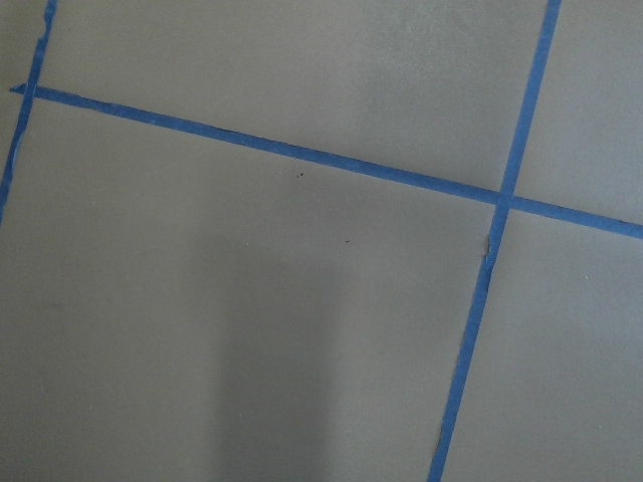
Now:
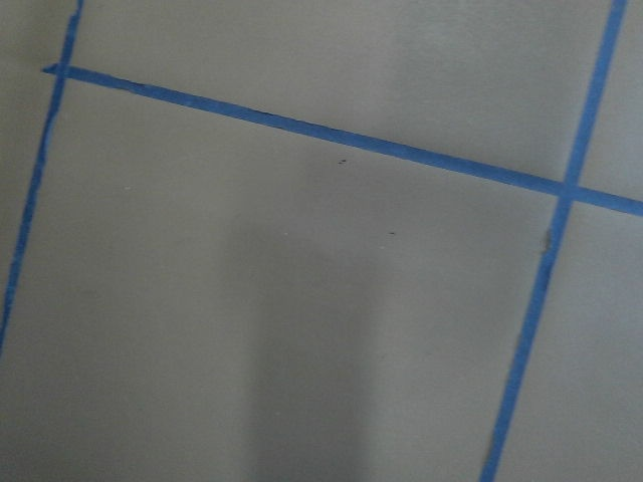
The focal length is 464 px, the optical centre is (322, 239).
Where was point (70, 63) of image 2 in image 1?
[38, 83]
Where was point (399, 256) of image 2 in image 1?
[354, 263]
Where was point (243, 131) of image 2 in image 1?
[206, 147]
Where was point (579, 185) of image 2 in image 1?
[514, 194]
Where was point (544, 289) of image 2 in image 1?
[486, 290]
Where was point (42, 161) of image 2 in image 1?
[10, 177]
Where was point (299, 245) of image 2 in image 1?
[261, 254]
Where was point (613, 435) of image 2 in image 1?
[551, 423]
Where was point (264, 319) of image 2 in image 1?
[229, 325]
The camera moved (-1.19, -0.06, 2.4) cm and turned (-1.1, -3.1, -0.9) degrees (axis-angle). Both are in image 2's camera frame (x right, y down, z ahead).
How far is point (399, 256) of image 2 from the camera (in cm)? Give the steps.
Same point in image 1: (354, 263)
Lens distortion: small
With the camera's turn undone = (354, 263) rotated by (1.1, 3.1, 0.9) degrees = (379, 255)
Disparity in x = 379 − 399 = -20 px
Pixels from centre = 379 − 322 = 57 px
Depth = (focal length × move right − pixels from centre × move ahead) ÷ disparity = (464 × (-1.19) − 57 × 2.4) ÷ (-20) = (-552.16 − 136.8) ÷ (-20) = -688.96 ÷ (-20) = 34.4 cm
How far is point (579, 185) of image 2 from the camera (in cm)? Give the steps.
Same point in image 1: (514, 194)
Lens distortion: small
With the camera's turn undone = (514, 194) rotated by (1.1, 3.1, 0.9) degrees = (545, 187)
Disparity in x = 545 − 579 = -34 px
Pixels from centre = 545 − 322 = 223 px
Depth = (focal length × move right − pixels from centre × move ahead) ÷ disparity = (464 × (-1.19) − 223 × 2.4) ÷ (-34) = (-552.16 − 535.2) ÷ (-34) = -1087.36 ÷ (-34) = 32.0 cm
